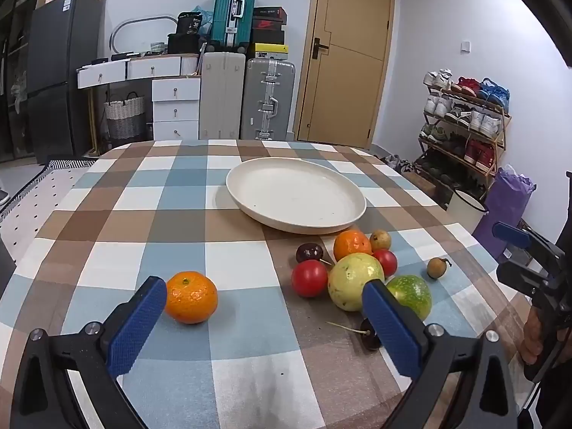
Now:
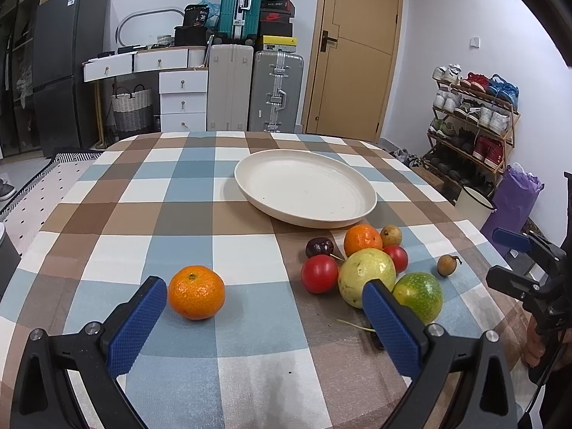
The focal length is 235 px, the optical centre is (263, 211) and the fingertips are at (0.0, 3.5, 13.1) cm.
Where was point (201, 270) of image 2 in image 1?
[193, 276]
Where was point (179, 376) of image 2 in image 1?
[173, 379]
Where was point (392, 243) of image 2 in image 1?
[381, 248]
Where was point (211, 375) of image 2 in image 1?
[205, 377]
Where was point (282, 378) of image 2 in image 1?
[274, 379]
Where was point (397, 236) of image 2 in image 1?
[386, 240]
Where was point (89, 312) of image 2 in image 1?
[85, 318]
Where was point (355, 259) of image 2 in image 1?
[343, 264]
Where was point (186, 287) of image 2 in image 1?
[180, 292]
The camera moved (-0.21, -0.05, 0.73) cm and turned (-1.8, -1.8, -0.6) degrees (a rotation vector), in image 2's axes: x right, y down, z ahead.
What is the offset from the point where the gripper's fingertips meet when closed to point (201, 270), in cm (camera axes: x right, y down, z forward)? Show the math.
Same point in image 1: (193, 276)
Lens distortion: small
With the camera's turn undone = (193, 276) rotated by (1.8, 1.8, 0.6) degrees = (201, 267)
Parallax in y = 267 − 270 = -3 px, too small to triangulate
Depth ≈ 18.2 cm
Right of the camera ≈ -5.1 cm
Down from the camera ≈ 4.8 cm
Offset = (right, down, depth) − fingertips = (-5.1, 4.8, 18.2) − (0.0, 3.5, 13.1) = (-5.1, 1.3, 5.1) cm
If I closed now, would that point be between the fingertips? no
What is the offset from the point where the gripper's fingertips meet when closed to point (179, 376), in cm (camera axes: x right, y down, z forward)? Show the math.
Same point in image 1: (173, 379)
Lens distortion: too large to triangulate
Depth ≈ 13.6 cm
Right of the camera ≈ -6.3 cm
Down from the camera ≈ 12.4 cm
Offset = (right, down, depth) − fingertips = (-6.3, 12.4, 13.6) − (0.0, 3.5, 13.1) = (-6.3, 8.9, 0.5) cm
If I closed now, would that point be between the fingertips? no
